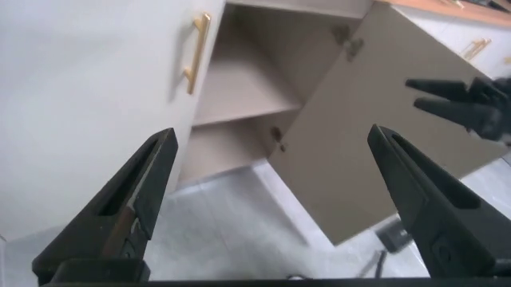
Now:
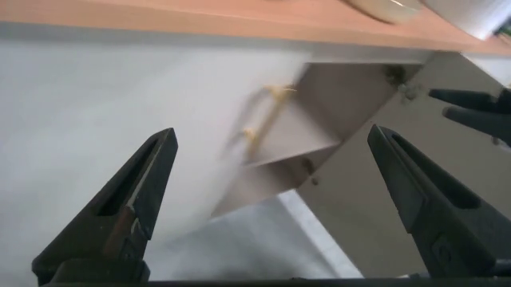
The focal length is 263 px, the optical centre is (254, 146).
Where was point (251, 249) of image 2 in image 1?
[223, 214]
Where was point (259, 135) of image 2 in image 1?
[194, 72]
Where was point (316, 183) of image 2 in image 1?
[284, 150]
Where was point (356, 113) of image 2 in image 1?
[311, 75]
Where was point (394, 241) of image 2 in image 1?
[352, 196]
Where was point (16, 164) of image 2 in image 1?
out of view
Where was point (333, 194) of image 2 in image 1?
[298, 158]
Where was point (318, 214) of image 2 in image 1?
[287, 180]
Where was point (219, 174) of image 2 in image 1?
[168, 118]
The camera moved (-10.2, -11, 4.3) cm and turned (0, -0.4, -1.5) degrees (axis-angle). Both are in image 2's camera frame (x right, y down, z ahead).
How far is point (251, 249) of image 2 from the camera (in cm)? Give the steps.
In image 1: (223, 214)
Lens distortion: small
Without the rotation = (223, 214) rotated by (0, 0.4, 1.5) degrees = (223, 213)
Parallax in y = 213 - 249 = -36 px
Pixels from centre = 213 - 146 = 67 px
Depth = (focal length * move down - pixels from centre * move ahead) / parallax = (263 * (-11) - 67 * 4.3) / (-36) = (-2893 - 288.1) / (-36) = -3181.1 / (-36) = 88.4 cm
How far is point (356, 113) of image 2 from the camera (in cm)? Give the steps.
In image 1: (311, 75)
Lens distortion: small
Without the rotation = (311, 75) rotated by (0, 0.4, 1.5) degrees = (315, 76)
Parallax in x = 315 - 356 = -41 px
Pixels from centre = 315 - 254 = 61 px
Depth = (focal length * move right - pixels from centre * move ahead) / parallax = (263 * (-10.2) - 61 * 4.3) / (-41) = (-2682.6 - 262.3) / (-41) = -2944.9 / (-41) = 71.8 cm
